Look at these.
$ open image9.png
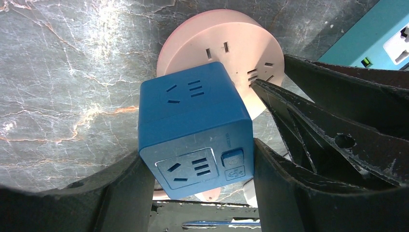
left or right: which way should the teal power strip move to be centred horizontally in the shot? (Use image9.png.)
left
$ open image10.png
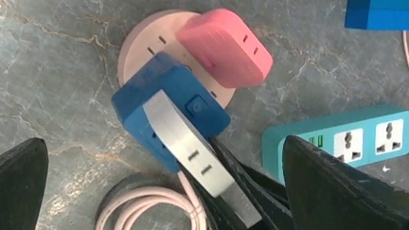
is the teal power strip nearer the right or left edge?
right
